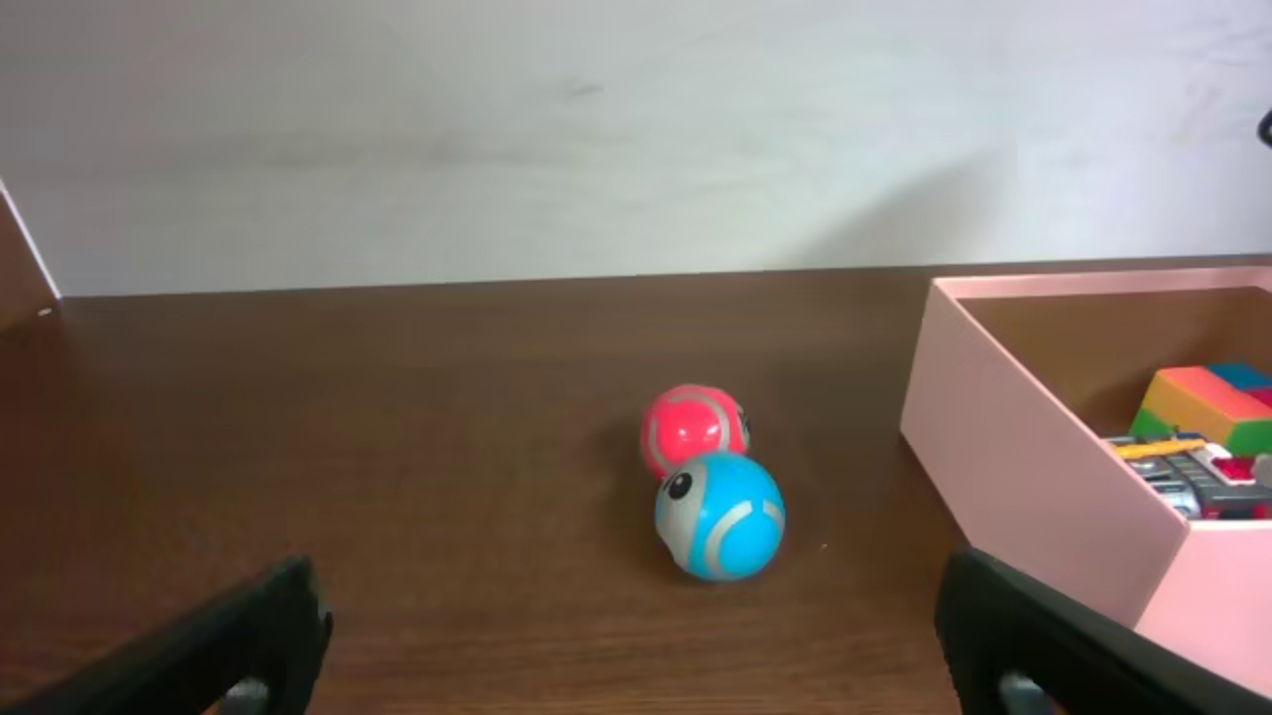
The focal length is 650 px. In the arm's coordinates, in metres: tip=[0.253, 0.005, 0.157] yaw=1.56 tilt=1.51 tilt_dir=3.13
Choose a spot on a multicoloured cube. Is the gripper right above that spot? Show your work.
Multicoloured cube: at (1213, 400)
Going straight down, the gripper lands: below the picture
Offset right in the picture: about 0.299 m
Offset up in the picture: about 0.212 m
Picture right, in the arm's axes = (cos(yaw), sin(yaw)) = (cos(1.56), sin(1.56)) = (0.011, 1.000)
Picture up, in the arm's axes = (-sin(yaw), cos(yaw)) = (-1.000, 0.011)
Move = offset right * picture right + offset up * picture up = 0.299 * (0.011, 1.000) + 0.212 * (-1.000, 0.011) = (-0.209, 0.301) m
Target = tip + move = (0.253, 0.005) + (-0.209, 0.301) = (0.044, 0.306) m
Length of the move = sqrt((-0.209)^2 + 0.301^2) = 0.366 m
Lined up (within 0.02 m)? 0.366 >= 0.02, so no
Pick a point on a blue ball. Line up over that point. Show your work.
Blue ball: at (722, 509)
Going straight down, the gripper lands: below the picture
Offset right in the picture: about 0.034 m
Offset up in the picture: about 0.140 m
Picture right, in the arm's axes = (cos(yaw), sin(yaw)) = (cos(1.56), sin(1.56)) = (0.011, 1.000)
Picture up, in the arm's axes = (-sin(yaw), cos(yaw)) = (-1.000, 0.011)
Move = offset right * picture right + offset up * picture up = 0.034 * (0.011, 1.000) + 0.140 * (-1.000, 0.011) = (-0.140, 0.036) m
Target = tip + move = (0.253, 0.005) + (-0.140, 0.036) = (0.113, 0.041) m
Length of the move = sqrt((-0.140)^2 + 0.036^2) = 0.145 m
Lined up to begin with (within 0.02 m)? 0.145 >= 0.02, so no
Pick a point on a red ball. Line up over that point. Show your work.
Red ball: at (696, 426)
Going straight down, the gripper lands: below the picture
Offset right in the picture: about 0.028 m
Offset up in the picture: about 0.202 m
Picture right, in the arm's axes = (cos(yaw), sin(yaw)) = (cos(1.56), sin(1.56)) = (0.011, 1.000)
Picture up, in the arm's axes = (-sin(yaw), cos(yaw)) = (-1.000, 0.011)
Move = offset right * picture right + offset up * picture up = 0.028 * (0.011, 1.000) + 0.202 * (-1.000, 0.011) = (-0.202, 0.030) m
Target = tip + move = (0.253, 0.005) + (-0.202, 0.030) = (0.051, 0.035) m
Length of the move = sqrt((-0.202)^2 + 0.030^2) = 0.204 m
Lined up to begin with (within 0.02 m)? 0.204 >= 0.02, so no
